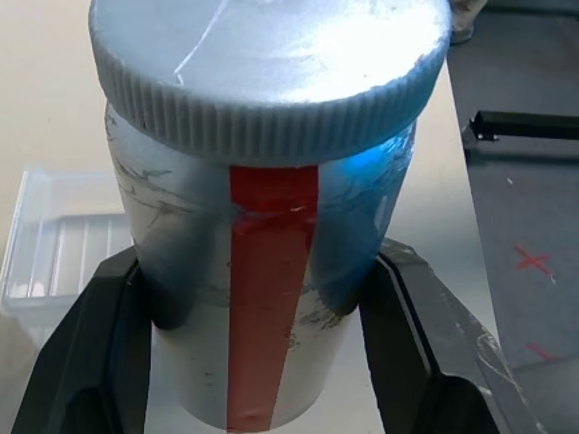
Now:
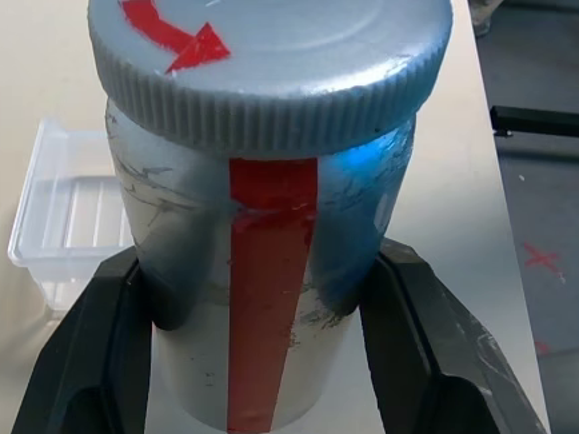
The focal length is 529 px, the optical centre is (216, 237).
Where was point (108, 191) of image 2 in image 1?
[93, 231]
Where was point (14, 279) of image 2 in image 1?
[1, 327]
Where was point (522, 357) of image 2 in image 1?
hidden
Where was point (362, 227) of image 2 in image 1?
on the gripper
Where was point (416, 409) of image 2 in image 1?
on the gripper
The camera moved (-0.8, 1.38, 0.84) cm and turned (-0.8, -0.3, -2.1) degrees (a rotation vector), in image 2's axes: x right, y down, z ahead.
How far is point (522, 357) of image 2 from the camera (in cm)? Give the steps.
Same point in image 1: hidden, so can't triangulate
Estimated depth ~ 23.0 cm
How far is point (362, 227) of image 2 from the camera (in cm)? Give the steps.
Same point in image 1: it moves with the camera, so can't triangulate
Estimated depth ~ 8.6 cm
